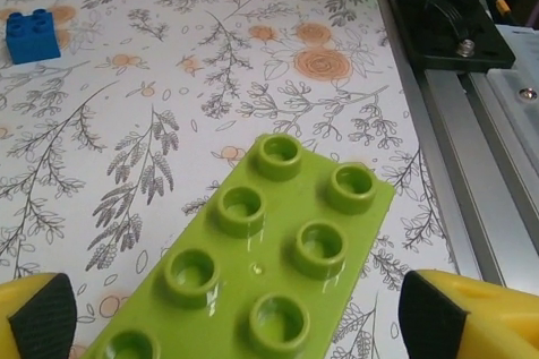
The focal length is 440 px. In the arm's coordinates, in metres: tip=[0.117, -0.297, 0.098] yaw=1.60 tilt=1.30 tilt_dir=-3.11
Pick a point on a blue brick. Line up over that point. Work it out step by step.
Blue brick: at (32, 40)
Spot straight below the gripper: (236, 292)
Offset right in the image ~ -0.133 m
Offset up in the image ~ 0.213 m
Image right, in the arm's axes = (cos(yaw), sin(yaw)) = (cos(1.60), sin(1.60)) = (-0.029, 1.000)
Image up, in the arm's axes = (-sin(yaw), cos(yaw)) = (-1.000, -0.029)
Move = offset right * image right + offset up * image up = -0.133 * (-0.029, 1.000) + 0.213 * (-1.000, -0.029) = (-0.209, -0.139) m
Goal = tip + move = (0.117, -0.297) + (-0.209, -0.139) = (-0.092, -0.436) m
Distance to move = sqrt((-0.209)**2 + (-0.139)**2) = 0.251 m
Lined up before moving (within 0.02 m)? 0.251 >= 0.02, so no
